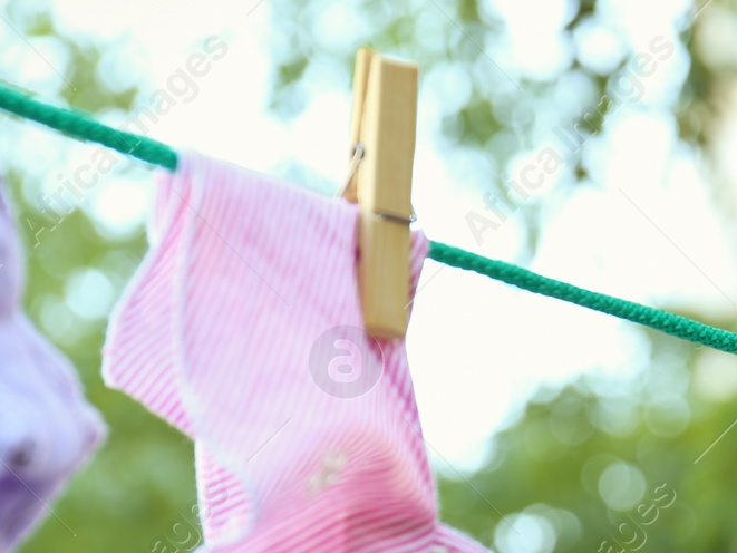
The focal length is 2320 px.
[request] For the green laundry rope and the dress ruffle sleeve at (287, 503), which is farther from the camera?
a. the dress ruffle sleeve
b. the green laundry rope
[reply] b
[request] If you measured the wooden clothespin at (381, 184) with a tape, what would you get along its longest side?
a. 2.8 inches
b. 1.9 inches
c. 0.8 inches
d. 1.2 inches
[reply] a
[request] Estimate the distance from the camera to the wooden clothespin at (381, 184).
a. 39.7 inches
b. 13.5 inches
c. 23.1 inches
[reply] c
